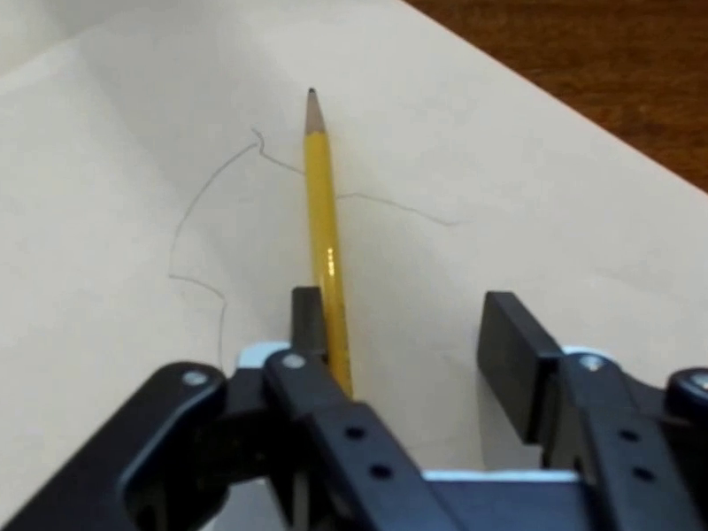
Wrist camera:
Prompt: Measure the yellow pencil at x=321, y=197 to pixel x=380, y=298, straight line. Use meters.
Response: Best guess: 0.03 meters.

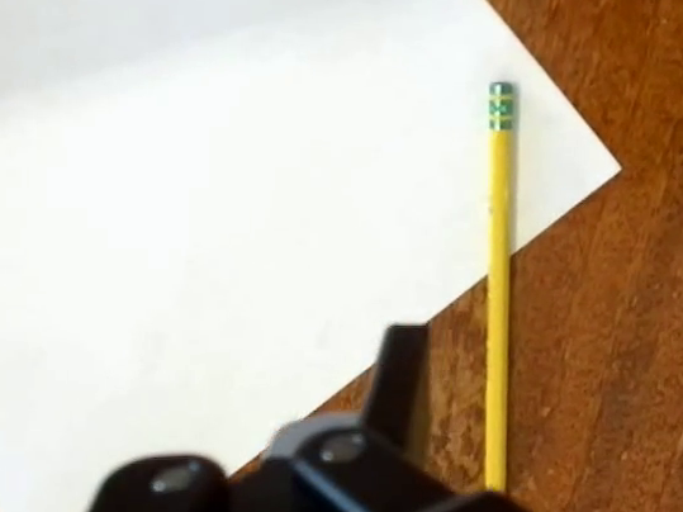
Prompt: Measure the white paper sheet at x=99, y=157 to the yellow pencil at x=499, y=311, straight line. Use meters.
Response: Best guess: 0.15 meters.

